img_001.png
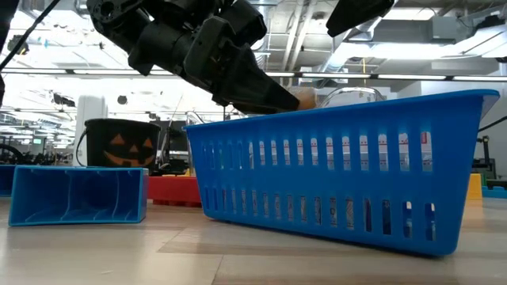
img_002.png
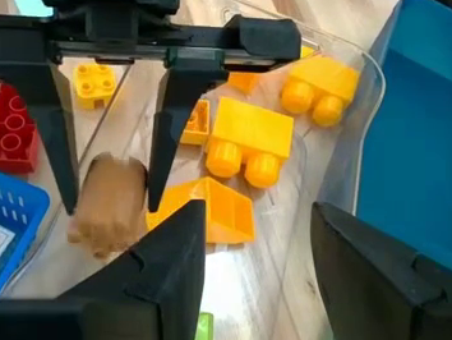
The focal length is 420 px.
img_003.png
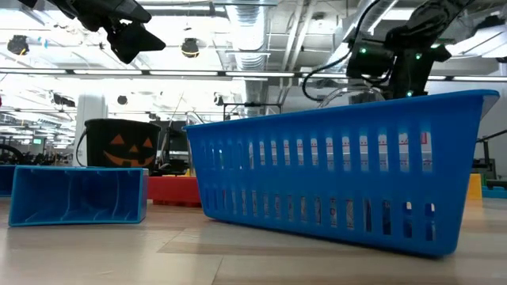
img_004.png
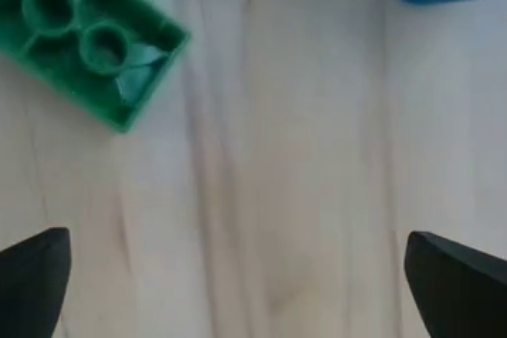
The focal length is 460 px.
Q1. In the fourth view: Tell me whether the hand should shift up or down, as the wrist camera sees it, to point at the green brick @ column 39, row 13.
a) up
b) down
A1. a

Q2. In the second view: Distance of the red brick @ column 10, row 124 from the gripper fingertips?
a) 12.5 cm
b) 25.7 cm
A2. b

